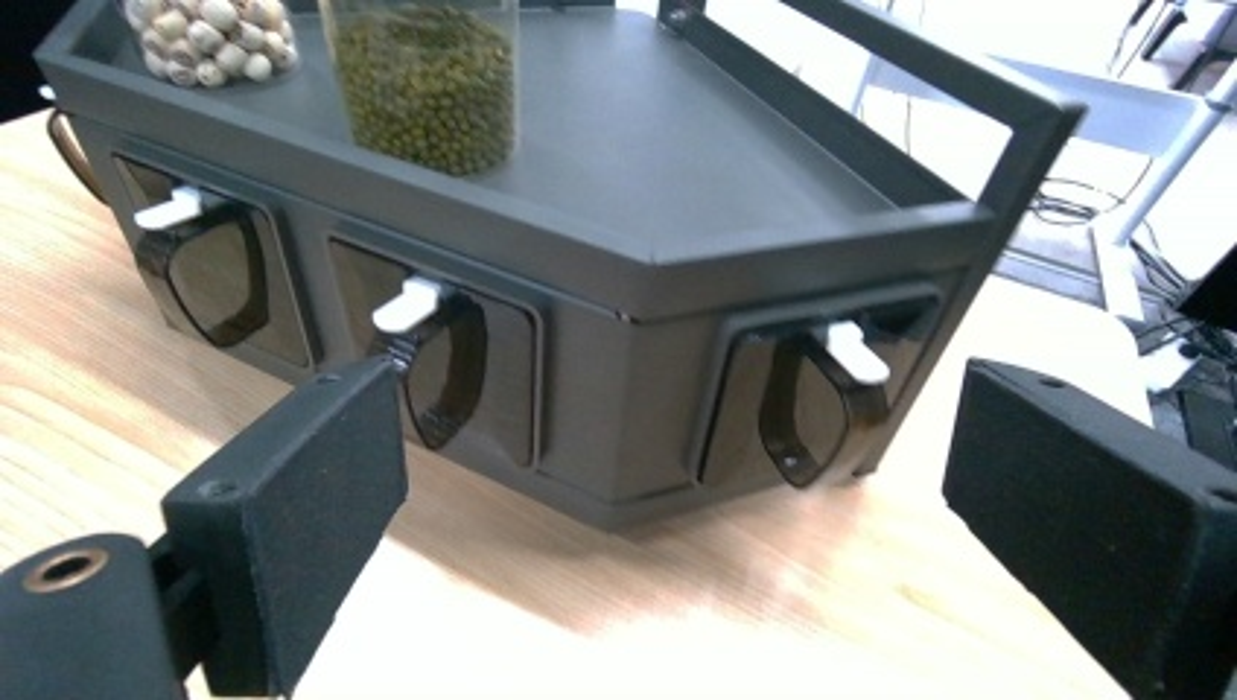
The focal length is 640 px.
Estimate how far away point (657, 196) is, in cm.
23.5
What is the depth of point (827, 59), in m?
2.223
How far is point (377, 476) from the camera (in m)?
0.091
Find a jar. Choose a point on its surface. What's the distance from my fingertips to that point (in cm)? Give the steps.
Where the fingertips would meet: at (667, 386), depth ≈ 11.2 cm
Jar: at (424, 53), depth ≈ 19.8 cm
Forward = object depth − fingertip depth = 19.8 − 11.2 = 8.6 cm
Right of the fingertips ≈ -6.9 cm
Down from the fingertips ≈ -9.9 cm
Straight-line distance = √(forward² + right² + down²) = √(8.6² + (-6.9)² + (-9.9)²) = 14.8 cm
